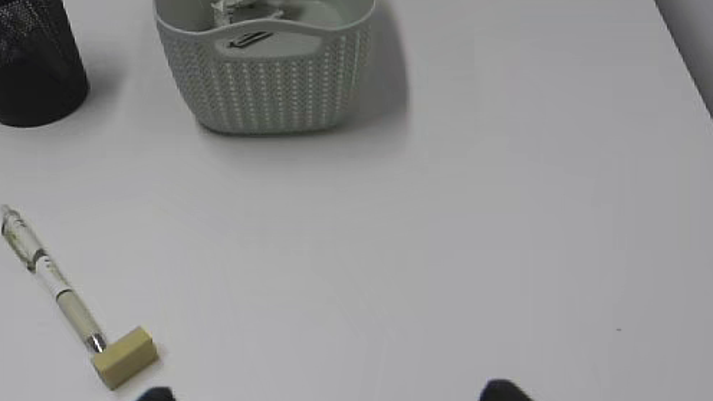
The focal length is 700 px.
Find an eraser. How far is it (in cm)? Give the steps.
Position in the image: (124, 357)
Edges: (99, 376), (151, 340)
Apparent span = sqrt((151 - 99)**2 + (376 - 340)**2) = 63 px
True span ~ 3.2 cm
Distance from the camera = focal length * true span / apparent span = 700 * 3.2 / 63 = 35.6 cm
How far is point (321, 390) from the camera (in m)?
0.379
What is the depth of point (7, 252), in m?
0.436
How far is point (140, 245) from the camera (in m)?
0.441
